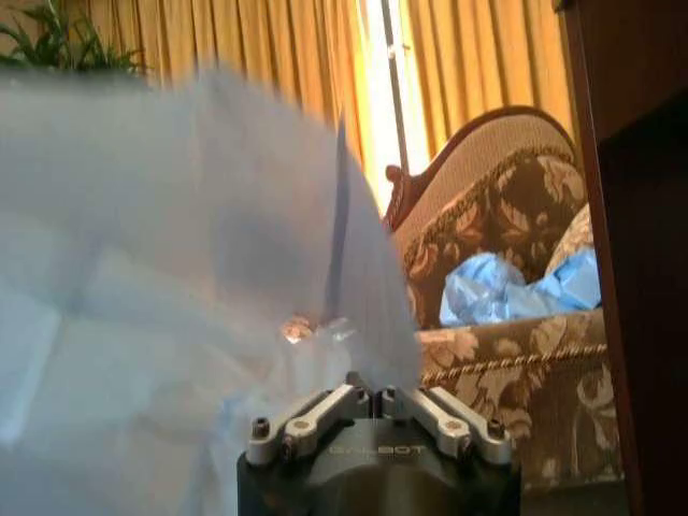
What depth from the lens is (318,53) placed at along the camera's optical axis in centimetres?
232.2

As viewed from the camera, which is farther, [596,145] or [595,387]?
[595,387]

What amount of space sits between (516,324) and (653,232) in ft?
1.44

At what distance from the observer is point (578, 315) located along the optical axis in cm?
70.1

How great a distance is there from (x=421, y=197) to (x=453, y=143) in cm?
25.3

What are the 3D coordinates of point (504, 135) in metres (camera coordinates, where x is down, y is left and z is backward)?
(-0.444, -0.725, -1.606)

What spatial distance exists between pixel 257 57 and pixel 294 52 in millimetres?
251

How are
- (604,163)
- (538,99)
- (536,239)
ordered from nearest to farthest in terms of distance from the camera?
(604,163) → (536,239) → (538,99)

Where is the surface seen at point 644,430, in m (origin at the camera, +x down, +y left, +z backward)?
(0.116, -0.275, -0.321)

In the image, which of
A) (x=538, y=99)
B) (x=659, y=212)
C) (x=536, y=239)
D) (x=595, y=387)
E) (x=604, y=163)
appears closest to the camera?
(x=659, y=212)

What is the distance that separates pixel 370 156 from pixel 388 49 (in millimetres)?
547

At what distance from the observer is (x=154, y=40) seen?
7.787ft

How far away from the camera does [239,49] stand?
7.732 feet

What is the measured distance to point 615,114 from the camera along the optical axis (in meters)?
0.32

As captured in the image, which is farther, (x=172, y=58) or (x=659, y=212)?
(x=172, y=58)

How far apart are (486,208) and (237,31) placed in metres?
1.94

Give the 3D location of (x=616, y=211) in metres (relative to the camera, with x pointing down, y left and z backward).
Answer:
(-0.038, -0.256, -0.330)

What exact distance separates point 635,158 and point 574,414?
423mm

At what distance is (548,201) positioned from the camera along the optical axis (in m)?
1.28

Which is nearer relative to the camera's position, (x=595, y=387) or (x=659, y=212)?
(x=659, y=212)

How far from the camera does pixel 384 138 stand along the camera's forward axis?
225.9cm

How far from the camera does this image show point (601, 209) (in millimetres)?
344

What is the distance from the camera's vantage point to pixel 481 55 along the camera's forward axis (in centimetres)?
222.1
